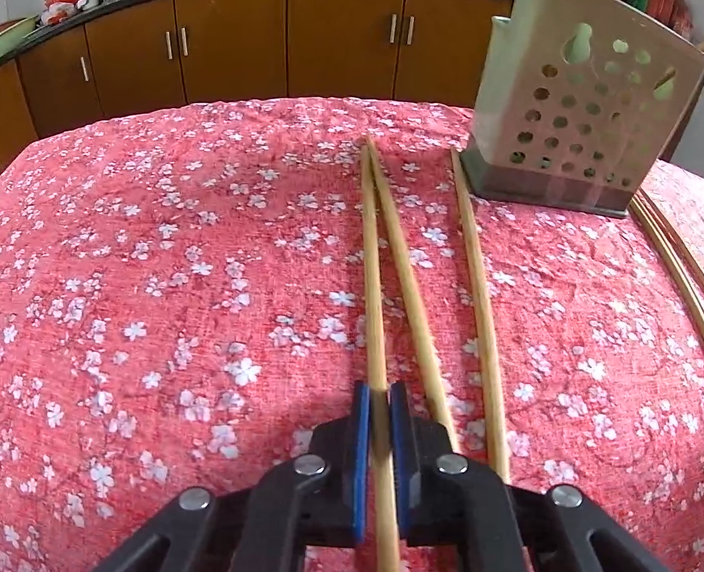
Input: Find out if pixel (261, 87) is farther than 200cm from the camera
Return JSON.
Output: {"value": false}
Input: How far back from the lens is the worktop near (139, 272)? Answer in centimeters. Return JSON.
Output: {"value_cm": 16.4}
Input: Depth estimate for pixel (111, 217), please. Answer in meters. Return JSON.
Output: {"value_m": 0.192}
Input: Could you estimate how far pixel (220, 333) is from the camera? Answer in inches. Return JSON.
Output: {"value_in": 5.6}
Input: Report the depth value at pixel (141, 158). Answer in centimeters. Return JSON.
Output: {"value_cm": 23.5}
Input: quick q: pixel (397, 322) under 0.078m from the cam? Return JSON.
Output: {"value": false}
